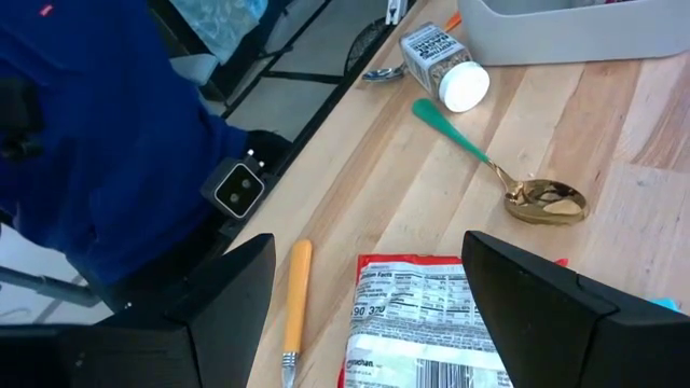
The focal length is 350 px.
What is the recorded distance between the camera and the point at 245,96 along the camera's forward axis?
7.448 feet

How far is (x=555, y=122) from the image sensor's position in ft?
0.959

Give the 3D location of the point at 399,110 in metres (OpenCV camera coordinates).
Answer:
(0.060, -0.085, 0.374)

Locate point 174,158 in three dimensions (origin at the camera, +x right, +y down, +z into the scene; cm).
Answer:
(-29.9, -5.7, 62.4)

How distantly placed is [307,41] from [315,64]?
0.329m

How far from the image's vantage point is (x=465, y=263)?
0.350ft

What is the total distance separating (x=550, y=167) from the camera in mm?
270

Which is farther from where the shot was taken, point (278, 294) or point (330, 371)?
point (278, 294)

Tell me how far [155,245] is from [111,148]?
20.0 cm

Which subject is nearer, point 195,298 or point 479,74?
point 195,298

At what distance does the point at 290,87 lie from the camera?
212.2cm

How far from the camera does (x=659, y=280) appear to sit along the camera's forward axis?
20.3 cm

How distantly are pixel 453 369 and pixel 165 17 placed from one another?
2.213 metres

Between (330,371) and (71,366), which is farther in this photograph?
(330,371)

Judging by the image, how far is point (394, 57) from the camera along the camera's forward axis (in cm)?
43.2

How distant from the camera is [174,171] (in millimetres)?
628

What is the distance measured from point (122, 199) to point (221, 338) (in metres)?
0.612
